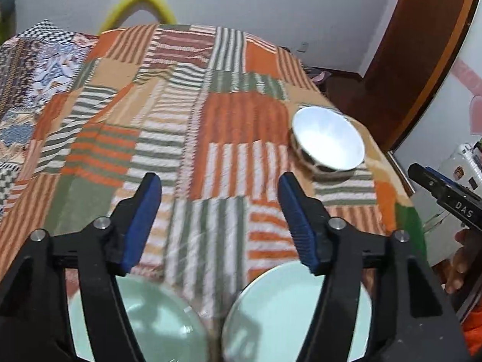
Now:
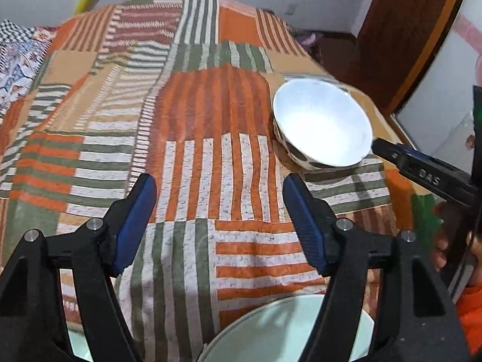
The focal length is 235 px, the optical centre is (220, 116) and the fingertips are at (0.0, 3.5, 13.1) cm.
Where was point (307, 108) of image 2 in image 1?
[318, 128]
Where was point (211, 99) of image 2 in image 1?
[244, 115]
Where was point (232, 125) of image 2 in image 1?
[260, 135]
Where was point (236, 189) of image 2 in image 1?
[264, 179]
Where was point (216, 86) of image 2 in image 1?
[247, 106]
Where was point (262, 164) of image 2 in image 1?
[282, 165]
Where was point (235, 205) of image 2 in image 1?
[264, 189]
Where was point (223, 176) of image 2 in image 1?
[255, 169]
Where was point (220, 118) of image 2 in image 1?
[251, 130]
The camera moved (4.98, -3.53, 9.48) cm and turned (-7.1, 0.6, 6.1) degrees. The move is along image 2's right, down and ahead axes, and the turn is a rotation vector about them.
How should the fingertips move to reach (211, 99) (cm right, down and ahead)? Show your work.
Match in image 1: (244, 115)
Lens distortion: small
Without the rotation = (244, 115) rotated by (7.1, -0.6, -6.1) degrees = (240, 83)
Shift in x = 240 − 211 = 29 px
Pixels from centre = 240 − 220 = 20 px
Depth = (focal length × move right − pixels from centre × move ahead) ÷ shift = (235 × 4.98 − 20 × 9.48) ÷ 29 = (1170.3 − 189.6) ÷ 29 = 980.7 ÷ 29 = 33.8 cm
Right of the camera = (x − centre x) × depth ÷ focal length = (211 − 220) × 33.8 ÷ 235 = -1.3 cm
Down from the camera = (y − centre y) × depth ÷ focal length = (99 − 116) × 33.8 ÷ 235 = -2.4 cm
Offset = (right, down, depth) − fingertips = (-1.3, -2.4, 33.8) − (0.0, 3.5, 13.1) = (-1.3, -5.9, 20.7) cm
Between the fingers? no
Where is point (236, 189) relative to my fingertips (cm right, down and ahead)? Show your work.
Match in image 1: (264, 179)
Lens distortion: small
Without the rotation = (264, 179) rotated by (7.1, -0.6, -6.1) degrees = (265, 144)
Shift in y = 144 − 189 = -45 px
Pixels from centre = 144 − 116 = 28 px
Depth = (focal length × move down − pixels from centre × move ahead) ÷ shift = (235 × (-3.53) − 28 × 9.48) ÷ (-45) = (-829.55 − 265.44) ÷ (-45) = -1094.99 ÷ (-45) = 24.3 cm
Right of the camera ≈ 1.7 cm
Down from the camera ≈ 7.9 cm
Offset = (right, down, depth) − fingertips = (1.7, 7.9, 24.3) − (0.0, 3.5, 13.1) = (1.7, 4.4, 11.2) cm
Between the fingers? no
